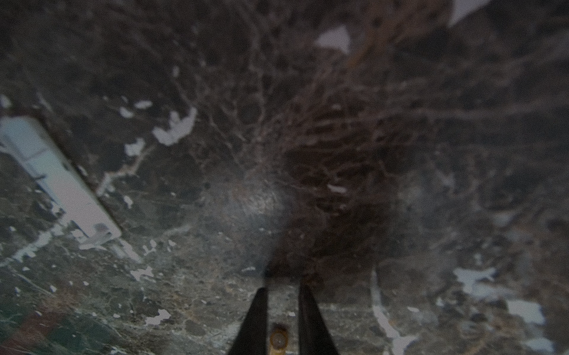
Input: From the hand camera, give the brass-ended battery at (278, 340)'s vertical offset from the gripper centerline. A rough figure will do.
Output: 4 centimetres down
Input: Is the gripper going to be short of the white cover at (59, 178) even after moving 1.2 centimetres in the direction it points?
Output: Yes
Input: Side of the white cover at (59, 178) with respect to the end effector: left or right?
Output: Left
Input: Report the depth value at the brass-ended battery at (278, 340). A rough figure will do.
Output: 11 centimetres
